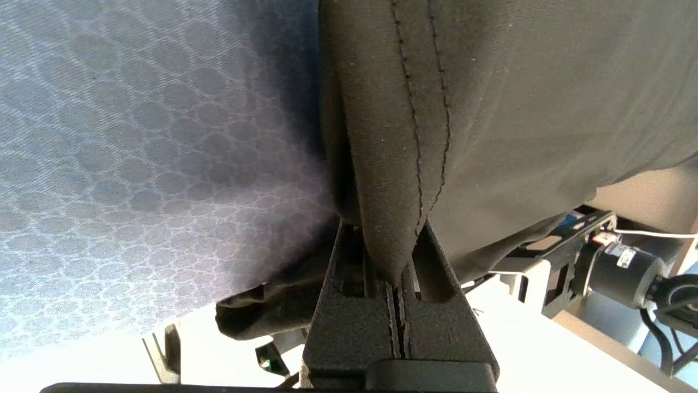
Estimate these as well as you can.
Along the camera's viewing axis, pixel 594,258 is 50 cm out.
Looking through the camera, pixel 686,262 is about 106 cm away.
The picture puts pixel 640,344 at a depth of 109 cm.
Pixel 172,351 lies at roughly 53 cm from the camera.
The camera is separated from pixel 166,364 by 52 cm.
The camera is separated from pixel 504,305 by 39 cm.
